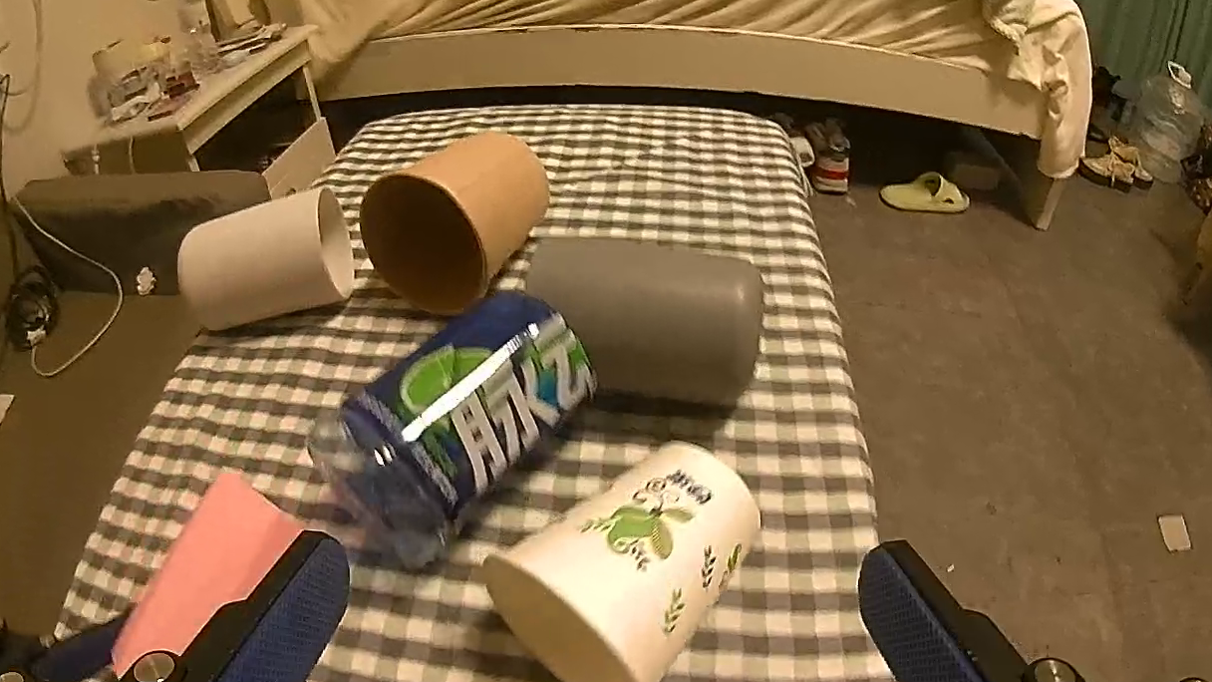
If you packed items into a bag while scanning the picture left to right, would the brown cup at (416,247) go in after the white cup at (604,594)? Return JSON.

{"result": "no"}

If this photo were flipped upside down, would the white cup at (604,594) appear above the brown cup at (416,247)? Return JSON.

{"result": "yes"}

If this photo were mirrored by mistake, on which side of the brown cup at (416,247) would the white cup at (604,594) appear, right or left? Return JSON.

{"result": "left"}

